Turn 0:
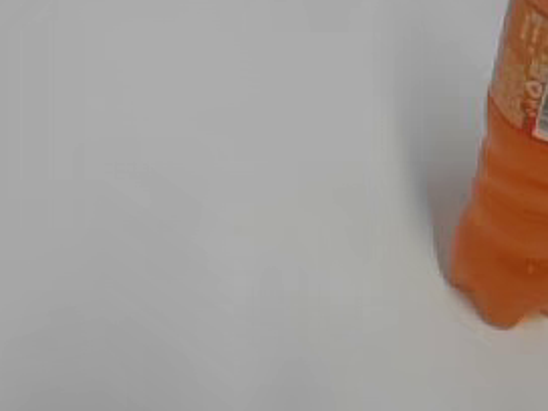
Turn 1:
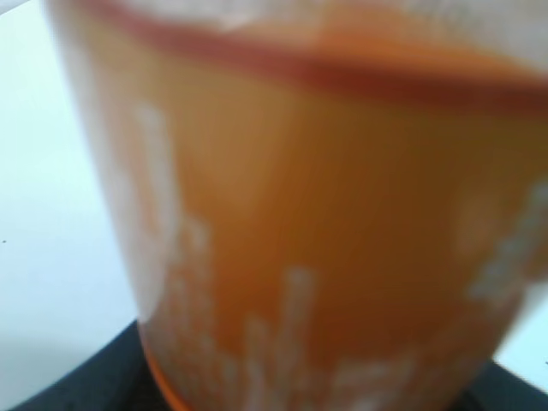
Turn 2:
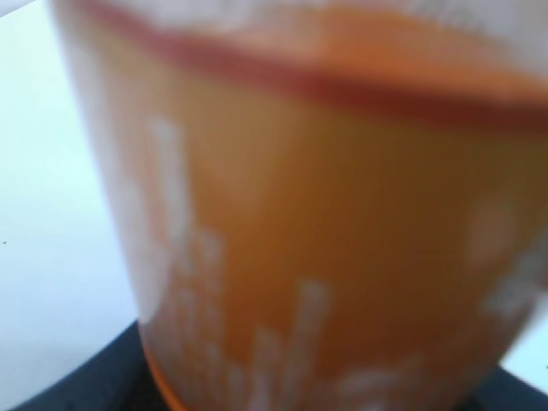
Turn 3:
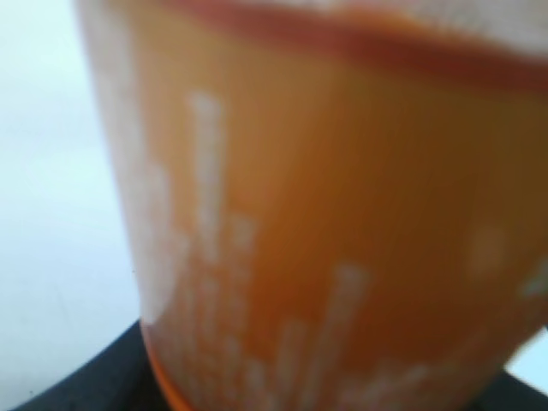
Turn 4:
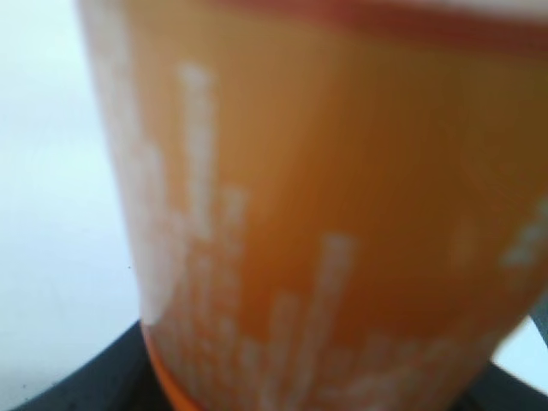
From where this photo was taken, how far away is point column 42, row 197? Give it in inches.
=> 8.4 in.
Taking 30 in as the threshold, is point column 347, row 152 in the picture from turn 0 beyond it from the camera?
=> No.
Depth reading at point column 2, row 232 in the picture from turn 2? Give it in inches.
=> 7.8 in.
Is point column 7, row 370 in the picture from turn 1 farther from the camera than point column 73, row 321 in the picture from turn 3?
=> No.
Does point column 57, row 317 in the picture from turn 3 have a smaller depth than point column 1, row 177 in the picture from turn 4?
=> Yes.
